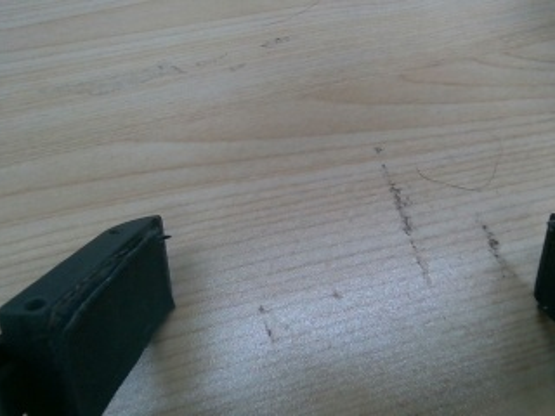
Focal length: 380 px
Q1. If I'm looking through this camera, how far away is the surface at (250, 42) in centimeters? A rough figure will do.
A1. approximately 14cm

Q2. The surface at (167, 63) is how far from the camera in centimeters? A rough figure will do.
A2. approximately 14cm

Q3. Which sits closer to the camera, the surface at (106, 127) or the surface at (287, 351), in this frame?
A3. the surface at (287, 351)

Q4. Please tell me the depth of the surface at (339, 87) as seen from the camera. Use centimeters. A rough figure will do.
A4. approximately 12cm

